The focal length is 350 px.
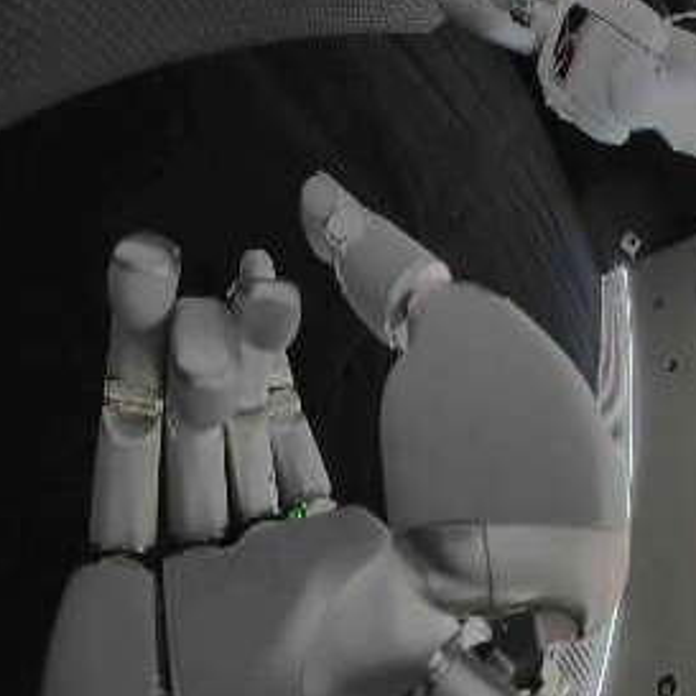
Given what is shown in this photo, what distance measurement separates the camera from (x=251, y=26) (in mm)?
281

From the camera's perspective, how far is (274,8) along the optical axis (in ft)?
0.915

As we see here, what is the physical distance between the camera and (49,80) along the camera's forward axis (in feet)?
0.500

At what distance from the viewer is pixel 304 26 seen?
1.129 ft

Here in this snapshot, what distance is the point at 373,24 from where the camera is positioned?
45.6 centimetres

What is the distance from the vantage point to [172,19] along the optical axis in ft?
0.654

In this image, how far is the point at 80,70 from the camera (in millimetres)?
170

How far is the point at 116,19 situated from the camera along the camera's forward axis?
0.159 m

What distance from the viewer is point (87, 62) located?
0.170 m
